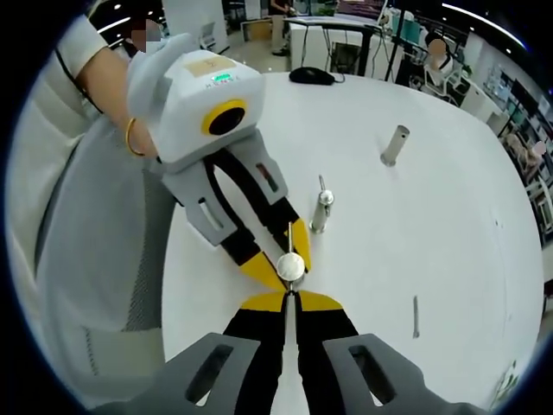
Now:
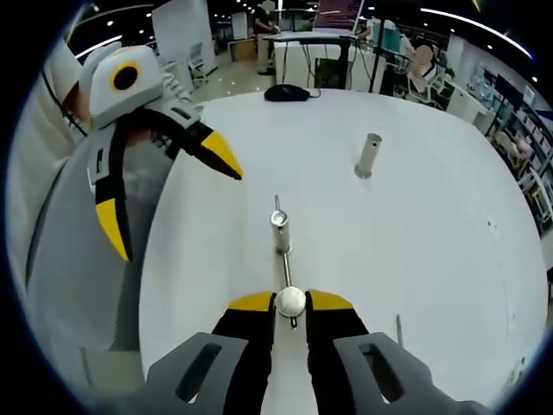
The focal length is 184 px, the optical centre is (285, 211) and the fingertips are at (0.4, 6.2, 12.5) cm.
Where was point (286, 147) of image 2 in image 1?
[315, 129]
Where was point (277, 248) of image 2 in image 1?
[312, 226]
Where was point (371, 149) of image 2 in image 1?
[399, 140]
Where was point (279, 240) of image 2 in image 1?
[318, 218]
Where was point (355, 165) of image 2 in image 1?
[381, 153]
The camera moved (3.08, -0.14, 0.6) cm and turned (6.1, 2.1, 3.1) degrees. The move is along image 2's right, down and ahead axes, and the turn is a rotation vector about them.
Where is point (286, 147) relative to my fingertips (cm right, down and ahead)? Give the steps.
Match in image 1: (315, 129)
Lens distortion: too large to triangulate
Depth ≈ 28.2 cm
Right of the camera ≈ 0.1 cm
Down from the camera ≈ -10.3 cm
From the fingertips = (right, down, depth) − fingertips = (0.1, -10.3, 28.2) − (0.4, 6.2, 12.5) = (-0.3, -16.5, 15.7) cm
Between the fingers? no
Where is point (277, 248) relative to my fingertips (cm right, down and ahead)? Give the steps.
Match in image 1: (312, 226)
Lens distortion: small
With the camera's turn undone = (312, 226) rotated by (-6.1, -2.1, -3.1) degrees = (307, 245)
Parallax in x = 307 − 277 = 30 px
Pixels from centre = 307 − 285 = 22 px
Depth = (focal length × move right − pixels from centre × move ahead) ÷ parallax = (184 × 3.08 − 22 × 0.6) ÷ 30 = (566.72 − 13.2) ÷ 30 = 553.52 ÷ 30 = 18.5 cm
Right of the camera = (x − centre x) × depth ÷ focal length = (277 − 285) × 18.5 ÷ 184 = -0.8 cm
Down from the camera = (y − centre y) × depth ÷ focal length = (248 − 211) × 18.5 ÷ 184 = 3.7 cm
From the fingertips = (right, down, depth) − fingertips = (-0.8, 3.7, 18.5) − (0.4, 6.2, 12.5) = (-1.2, -2.5, 6.0) cm
Between the fingers? no
